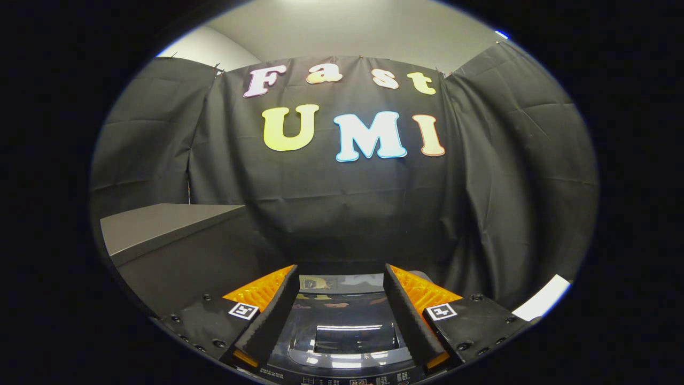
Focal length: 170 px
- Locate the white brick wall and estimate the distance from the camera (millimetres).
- can't see any white brick wall
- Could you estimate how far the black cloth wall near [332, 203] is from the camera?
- ~819 mm
